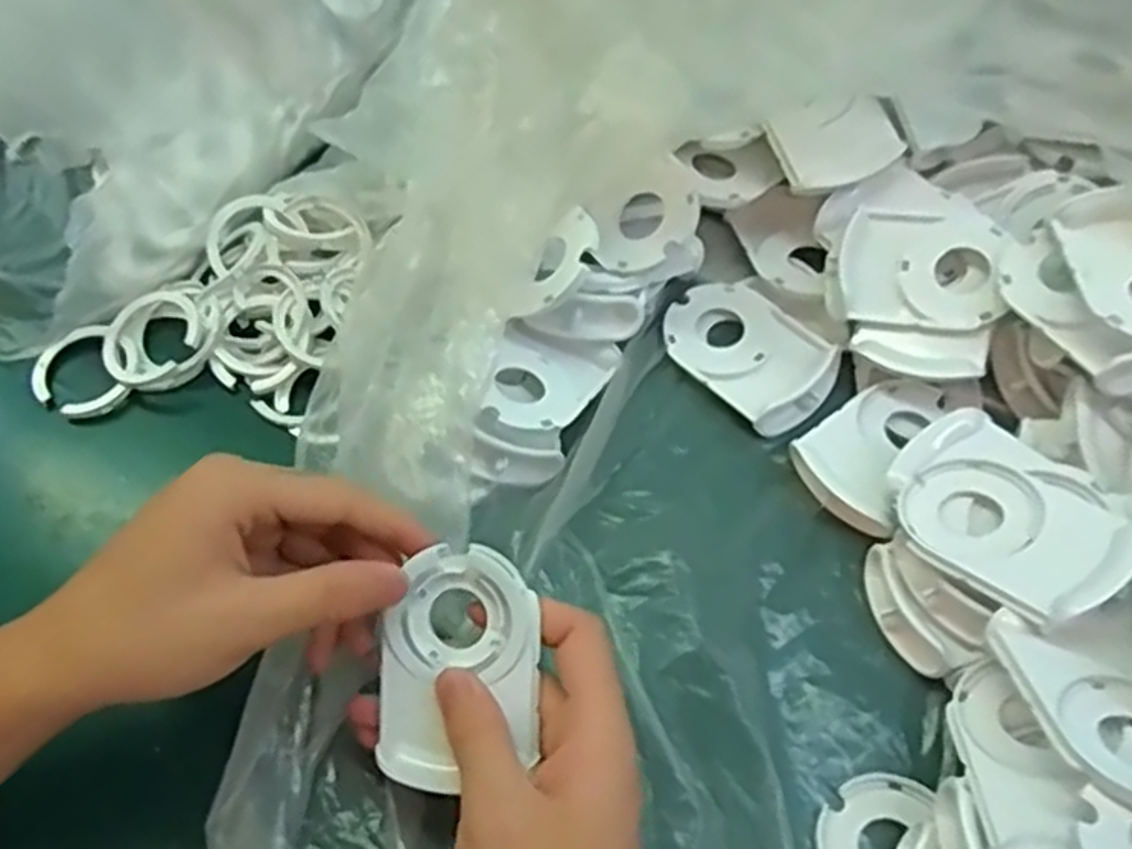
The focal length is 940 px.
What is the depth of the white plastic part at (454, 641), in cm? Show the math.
Endpoints: (443, 543), (441, 794)
Actual size ~ 8.8 cm
Apparent size = sqrt((443 - 441)**2 + (794 - 543)**2) = 251 px
Distance from the camera = focal length * actual size / apparent size = 940 * 8.8 / 251 = 33.0 cm
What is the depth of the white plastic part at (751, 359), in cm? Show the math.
Endpoints: (686, 292), (819, 406)
Actual size ~ 8.4 cm
Apparent size = sqrt((819 - 686)**2 + (406 - 292)**2) = 175 px
Distance from the camera = focal length * actual size / apparent size = 940 * 8.4 / 175 = 45.1 cm
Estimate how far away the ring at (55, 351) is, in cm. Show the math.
Endpoints: (108, 325), (37, 400)
Actual size ~ 5.0 cm
Apparent size = sqrt((108 - 37)**2 + (400 - 325)**2) = 103 px
Distance from the camera = focal length * actual size / apparent size = 940 * 5.0 / 103 = 45.6 cm
